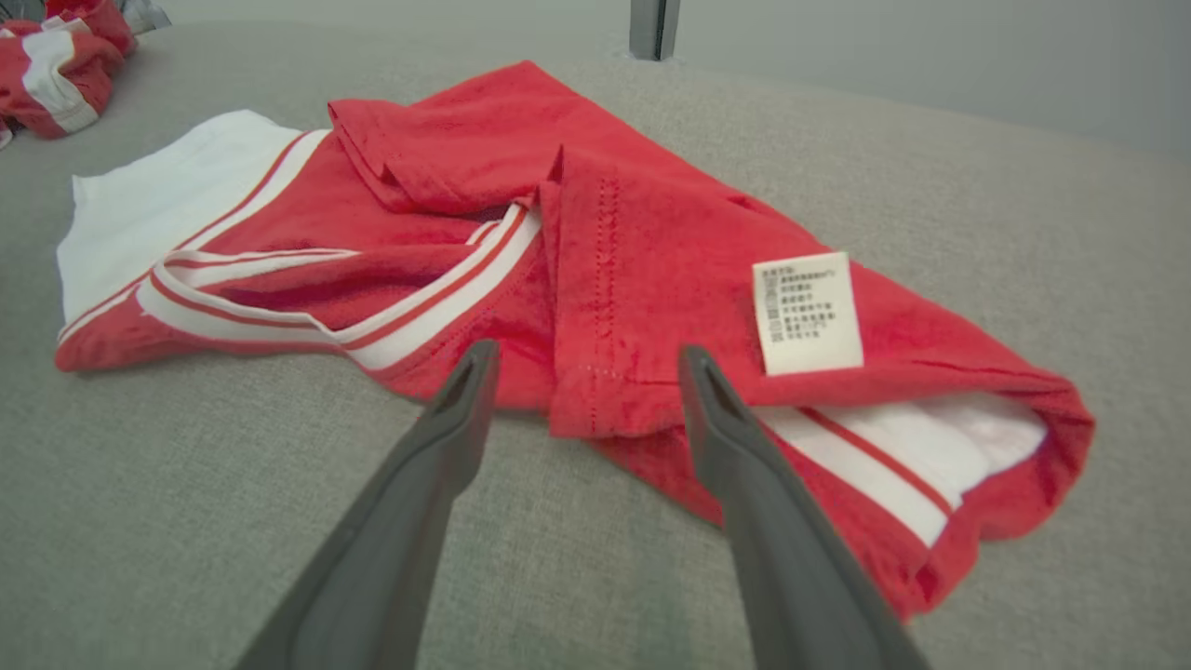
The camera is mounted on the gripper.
[request] Jaw opening for the label at [808, 312]?
[reply] 2.6 cm
[request] what depth is the garment at [522, 185] at
[reply] 19.5 cm
[request] For the log: distance between the garment at [522, 185] and the label at [808, 312]?
[reply] 12.7 cm
